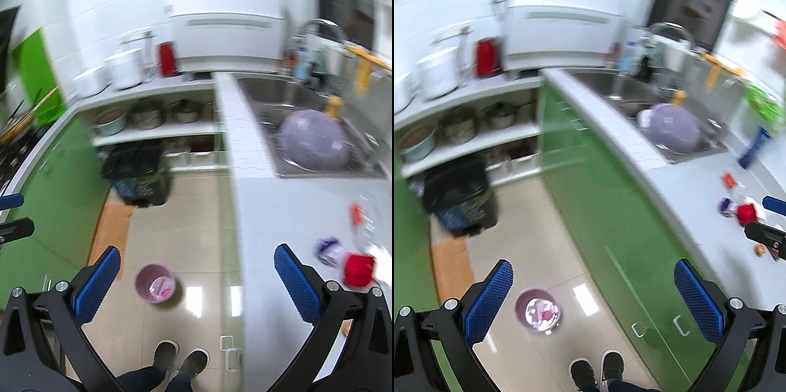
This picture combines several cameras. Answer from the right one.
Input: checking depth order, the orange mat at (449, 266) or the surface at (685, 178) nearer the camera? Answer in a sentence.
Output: Of the orange mat at (449, 266) and the surface at (685, 178), the lower depth value goes to the surface at (685, 178).
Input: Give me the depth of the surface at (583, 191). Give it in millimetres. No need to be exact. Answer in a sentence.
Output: From the viewpoint of this photo, the surface at (583, 191) is 787 millimetres away.
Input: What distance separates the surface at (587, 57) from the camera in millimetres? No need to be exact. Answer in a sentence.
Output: From the lens, the surface at (587, 57) is about 845 millimetres away.
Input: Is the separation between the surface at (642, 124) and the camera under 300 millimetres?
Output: no
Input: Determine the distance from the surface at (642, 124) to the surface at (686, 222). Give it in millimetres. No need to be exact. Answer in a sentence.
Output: Measured in 3D, the distance from the surface at (642, 124) to the surface at (686, 222) is 379 millimetres.
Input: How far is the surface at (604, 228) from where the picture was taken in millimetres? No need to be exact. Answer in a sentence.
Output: The image puts the surface at (604, 228) at a depth of 705 millimetres.
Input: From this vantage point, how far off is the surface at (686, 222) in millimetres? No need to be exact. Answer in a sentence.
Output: The surface at (686, 222) lies at roughly 348 millimetres from the camera.
